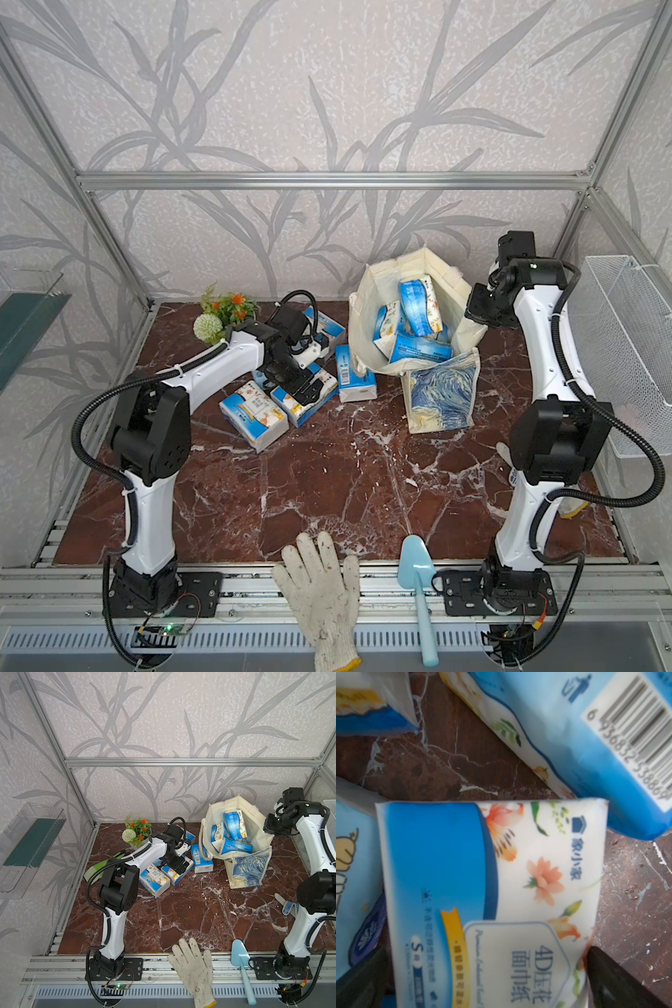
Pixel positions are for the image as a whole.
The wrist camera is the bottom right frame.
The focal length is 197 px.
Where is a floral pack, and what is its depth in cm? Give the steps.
Location: (492, 869)
Edges: (387, 913), (596, 910)
Apparent size = √((596 - 387)² + (913 - 910)²) = 209 px
True size ≈ 8.2 cm
Depth = focal length × true size / apparent size = 197 × 8.2 / 209 = 7.7 cm
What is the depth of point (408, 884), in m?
0.074
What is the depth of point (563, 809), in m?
0.071
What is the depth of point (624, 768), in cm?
7.0
